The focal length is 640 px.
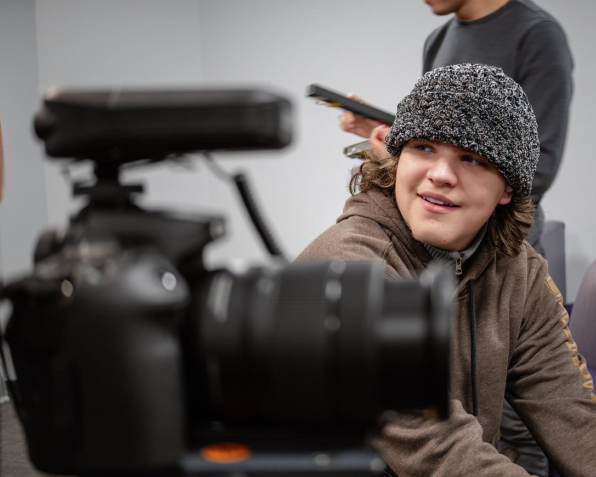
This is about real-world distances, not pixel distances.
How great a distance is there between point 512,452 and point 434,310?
0.64 metres

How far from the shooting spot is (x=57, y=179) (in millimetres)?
2867

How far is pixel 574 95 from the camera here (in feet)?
8.00

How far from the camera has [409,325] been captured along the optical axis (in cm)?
46

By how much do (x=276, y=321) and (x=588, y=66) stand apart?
7.68ft

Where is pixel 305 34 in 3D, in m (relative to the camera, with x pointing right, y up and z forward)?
(0.03, 0.99, 3.08)

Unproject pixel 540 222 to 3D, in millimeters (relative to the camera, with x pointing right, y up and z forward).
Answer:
(548, 37, 1441)

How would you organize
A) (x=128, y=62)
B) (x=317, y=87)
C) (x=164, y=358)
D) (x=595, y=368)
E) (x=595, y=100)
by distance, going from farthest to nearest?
(x=128, y=62) → (x=595, y=100) → (x=595, y=368) → (x=317, y=87) → (x=164, y=358)

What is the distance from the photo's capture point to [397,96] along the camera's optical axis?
2.86 meters

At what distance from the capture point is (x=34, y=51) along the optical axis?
9.08ft

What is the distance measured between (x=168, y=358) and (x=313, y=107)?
9.19 ft

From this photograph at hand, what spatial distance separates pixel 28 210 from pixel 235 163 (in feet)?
4.89

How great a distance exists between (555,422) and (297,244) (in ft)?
7.78

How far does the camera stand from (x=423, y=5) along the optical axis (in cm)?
274

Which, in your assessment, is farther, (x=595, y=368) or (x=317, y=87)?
(x=595, y=368)

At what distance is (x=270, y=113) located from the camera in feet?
1.51

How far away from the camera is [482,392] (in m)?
1.01

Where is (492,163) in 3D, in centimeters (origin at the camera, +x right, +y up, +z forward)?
(28, 11, 93)

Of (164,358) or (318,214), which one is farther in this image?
(318,214)

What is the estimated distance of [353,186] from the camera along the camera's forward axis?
1.15 metres

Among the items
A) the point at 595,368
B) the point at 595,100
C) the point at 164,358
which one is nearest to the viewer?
the point at 164,358

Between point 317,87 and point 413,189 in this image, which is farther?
point 317,87

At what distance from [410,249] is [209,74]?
2.71m
